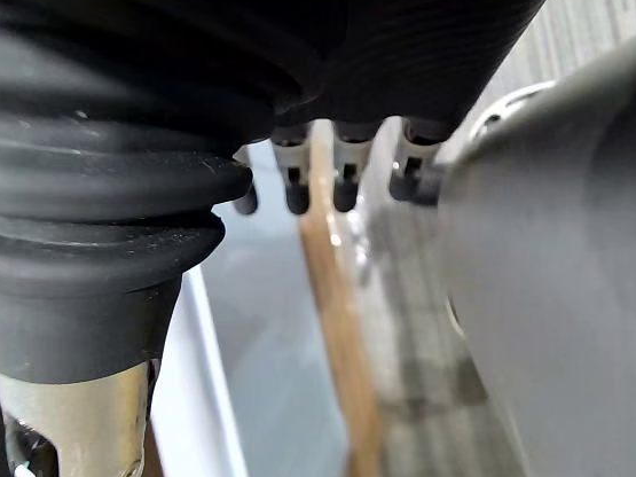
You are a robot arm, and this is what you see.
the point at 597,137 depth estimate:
4.0 in
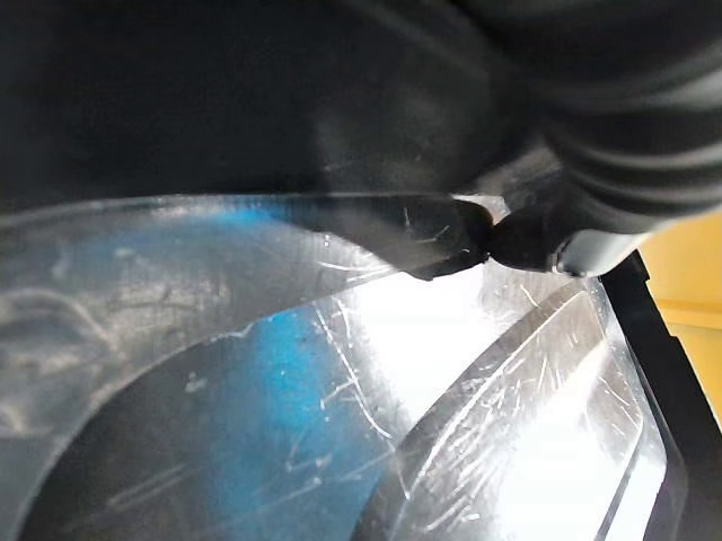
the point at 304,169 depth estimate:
3.0 in
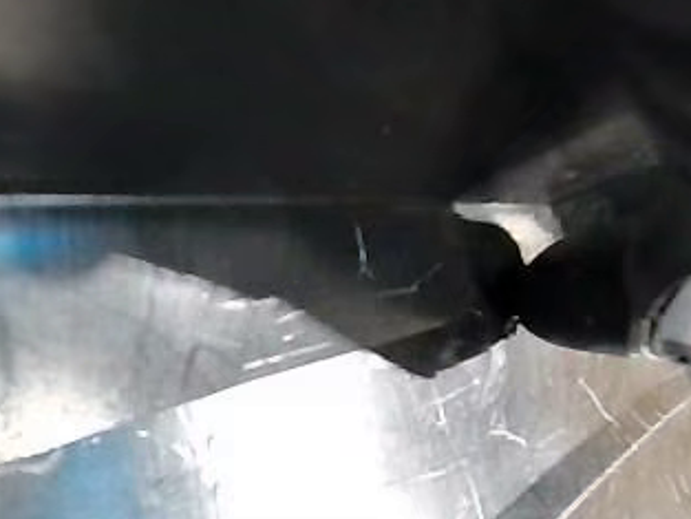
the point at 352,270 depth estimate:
4.2 in
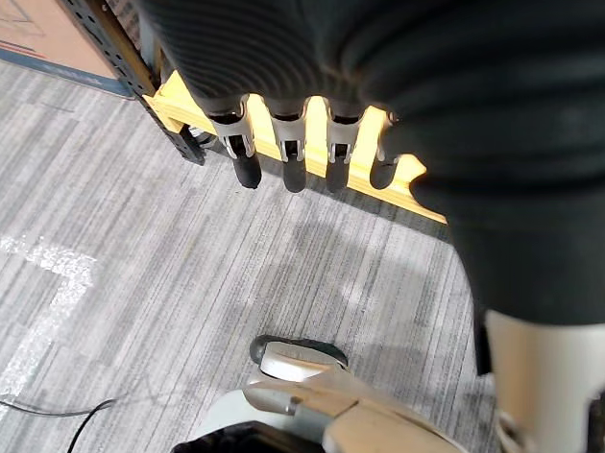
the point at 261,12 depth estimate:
2.3 in
